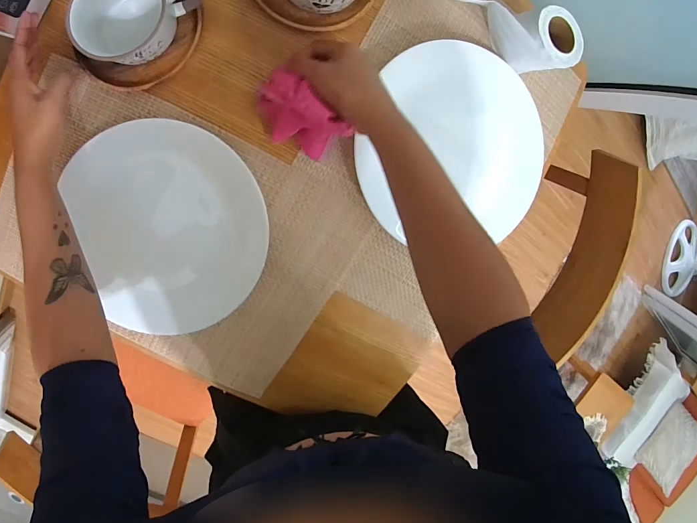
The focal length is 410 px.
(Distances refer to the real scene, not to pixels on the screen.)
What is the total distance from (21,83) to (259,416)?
0.518 m

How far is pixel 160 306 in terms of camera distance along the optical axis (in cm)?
46.7

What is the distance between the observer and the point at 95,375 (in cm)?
30.0

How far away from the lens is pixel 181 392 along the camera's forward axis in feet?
2.935

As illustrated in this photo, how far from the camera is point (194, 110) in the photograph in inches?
16.03

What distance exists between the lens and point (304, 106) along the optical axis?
0.347 metres

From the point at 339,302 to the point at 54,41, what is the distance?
48.0 centimetres

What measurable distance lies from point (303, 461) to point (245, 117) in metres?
0.350

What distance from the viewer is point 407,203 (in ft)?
1.146

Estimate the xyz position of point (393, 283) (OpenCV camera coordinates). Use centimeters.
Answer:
(5.9, 2.8, 53.5)

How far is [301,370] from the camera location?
54.0 cm

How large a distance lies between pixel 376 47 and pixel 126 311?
0.444 meters

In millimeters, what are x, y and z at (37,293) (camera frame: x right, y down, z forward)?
(-262, 29, 279)

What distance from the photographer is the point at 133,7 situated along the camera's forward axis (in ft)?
1.115

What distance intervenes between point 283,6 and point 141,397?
2.956 feet

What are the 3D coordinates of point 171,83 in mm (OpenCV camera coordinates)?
(-185, -198, 391)

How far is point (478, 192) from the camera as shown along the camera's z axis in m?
0.504
